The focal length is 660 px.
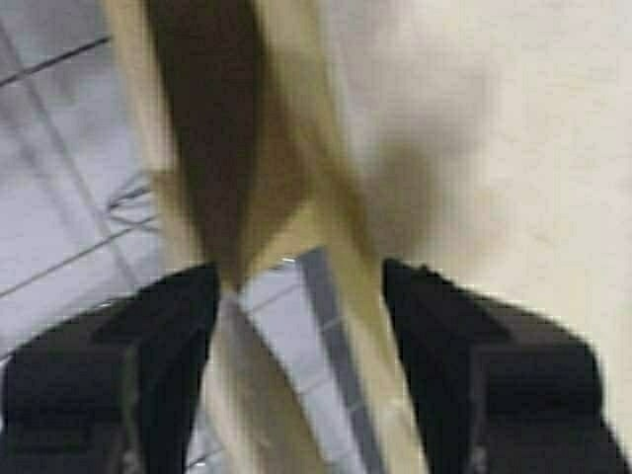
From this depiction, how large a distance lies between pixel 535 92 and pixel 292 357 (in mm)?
985

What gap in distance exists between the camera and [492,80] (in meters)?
0.365

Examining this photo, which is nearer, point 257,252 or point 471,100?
point 471,100

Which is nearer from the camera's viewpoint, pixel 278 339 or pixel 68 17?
pixel 68 17

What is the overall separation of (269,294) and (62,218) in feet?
1.347

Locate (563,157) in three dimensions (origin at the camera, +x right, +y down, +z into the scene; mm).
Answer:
(157, -64, 419)

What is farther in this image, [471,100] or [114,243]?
[114,243]

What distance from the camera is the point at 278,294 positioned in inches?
49.27

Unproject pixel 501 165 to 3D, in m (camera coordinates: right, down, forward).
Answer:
(0.112, -0.056, 0.401)

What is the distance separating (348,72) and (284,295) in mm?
953

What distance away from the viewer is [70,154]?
0.941m

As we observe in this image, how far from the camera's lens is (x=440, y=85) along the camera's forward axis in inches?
13.85

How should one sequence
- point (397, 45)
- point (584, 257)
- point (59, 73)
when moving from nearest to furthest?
point (397, 45) < point (584, 257) < point (59, 73)

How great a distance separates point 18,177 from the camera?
0.920 metres

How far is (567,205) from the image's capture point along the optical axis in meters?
0.443

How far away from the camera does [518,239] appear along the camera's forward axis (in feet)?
1.449

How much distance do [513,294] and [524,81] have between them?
0.160 metres

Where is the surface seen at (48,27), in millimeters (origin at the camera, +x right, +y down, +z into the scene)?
(-353, -302, 857)

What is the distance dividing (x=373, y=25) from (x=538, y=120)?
0.443 ft

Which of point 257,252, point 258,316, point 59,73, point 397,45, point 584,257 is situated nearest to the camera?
point 397,45

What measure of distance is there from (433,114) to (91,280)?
814 millimetres

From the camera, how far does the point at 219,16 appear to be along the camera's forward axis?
0.542 meters

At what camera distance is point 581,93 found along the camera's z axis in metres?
0.399
